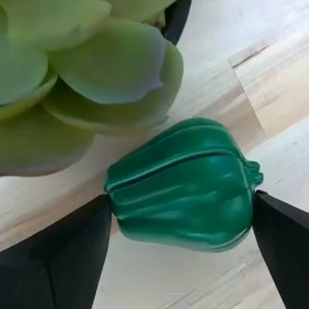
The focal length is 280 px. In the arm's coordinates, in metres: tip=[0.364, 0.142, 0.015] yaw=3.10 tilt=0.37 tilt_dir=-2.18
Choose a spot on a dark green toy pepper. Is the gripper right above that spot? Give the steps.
Dark green toy pepper: at (186, 185)
Going straight down, the gripper lands at: (179, 206)
Offset right in the picture ~ -0.003 m
Offset up in the picture ~ 0.011 m
Picture right, in the arm's axes = (cos(yaw), sin(yaw)) = (cos(3.10), sin(3.10)) = (-0.999, 0.042)
Picture up, in the arm's axes = (-sin(yaw), cos(yaw)) = (-0.042, -0.999)
Move = offset right * picture right + offset up * picture up = -0.003 * (-0.999, 0.042) + 0.011 * (-0.042, -0.999) = (0.003, -0.011) m
Target = tip + move = (0.364, 0.142) + (0.003, -0.011) = (0.367, 0.131) m
Length of the move = sqrt(0.003**2 + (-0.011)**2) = 0.011 m
Lined up (within 0.02 m)? 0.011 < 0.02, so yes
